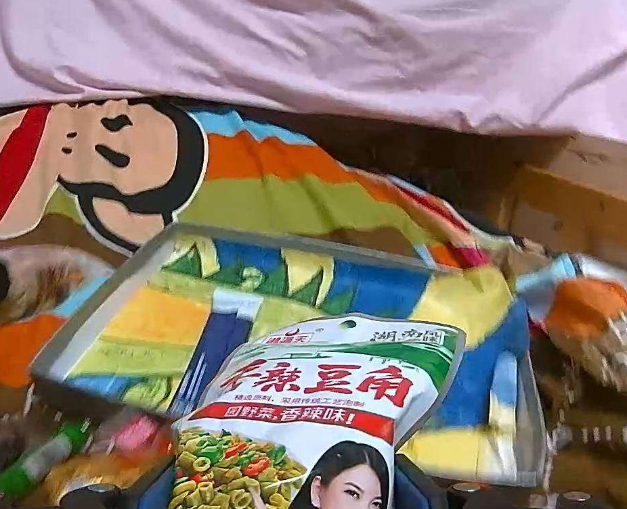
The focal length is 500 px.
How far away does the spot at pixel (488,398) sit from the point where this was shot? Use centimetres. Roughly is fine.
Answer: 36cm
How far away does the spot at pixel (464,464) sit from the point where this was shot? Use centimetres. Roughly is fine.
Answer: 30cm
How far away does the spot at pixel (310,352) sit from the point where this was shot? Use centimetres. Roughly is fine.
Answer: 16cm
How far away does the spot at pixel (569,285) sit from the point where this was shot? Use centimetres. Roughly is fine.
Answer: 43cm
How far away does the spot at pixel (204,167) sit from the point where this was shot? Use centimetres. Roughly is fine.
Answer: 58cm
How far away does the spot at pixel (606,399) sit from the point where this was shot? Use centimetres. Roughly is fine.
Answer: 31cm
